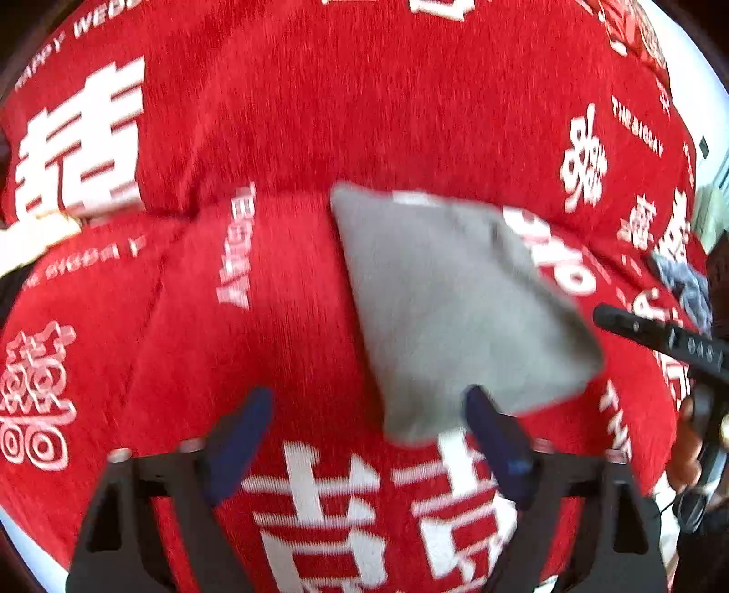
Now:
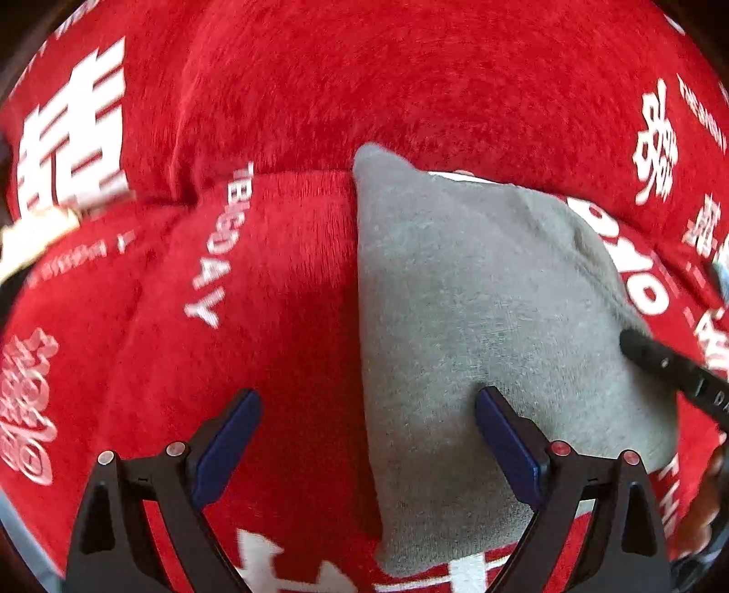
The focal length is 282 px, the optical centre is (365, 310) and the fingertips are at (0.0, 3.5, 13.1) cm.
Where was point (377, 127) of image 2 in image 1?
[356, 161]
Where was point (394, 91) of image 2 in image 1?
[370, 134]
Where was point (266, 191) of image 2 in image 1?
[267, 209]
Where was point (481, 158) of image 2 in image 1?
[434, 182]
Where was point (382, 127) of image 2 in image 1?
[359, 161]
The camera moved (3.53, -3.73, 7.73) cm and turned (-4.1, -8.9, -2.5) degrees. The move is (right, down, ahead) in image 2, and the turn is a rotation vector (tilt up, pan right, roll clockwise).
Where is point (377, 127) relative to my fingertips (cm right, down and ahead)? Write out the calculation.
In image 1: (356, 161)
Lens distortion: too large to triangulate
Estimated depth ≈ 22.5 cm
Right of the camera ≈ 1.1 cm
Down from the camera ≈ -17.3 cm
Offset = (right, down, depth) - fingertips = (1.1, -17.3, 22.5) - (0.0, 3.5, 13.1) = (1.1, -20.8, 9.4) cm
Between the fingers? no
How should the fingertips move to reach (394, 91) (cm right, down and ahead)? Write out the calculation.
In image 1: (370, 134)
Lens distortion: too large to triangulate
Estimated depth ≈ 19.4 cm
Right of the camera ≈ 2.5 cm
Down from the camera ≈ -19.4 cm
Offset = (right, down, depth) - fingertips = (2.5, -19.4, 19.4) - (0.0, 3.5, 13.1) = (2.5, -22.9, 6.3) cm
Between the fingers? no
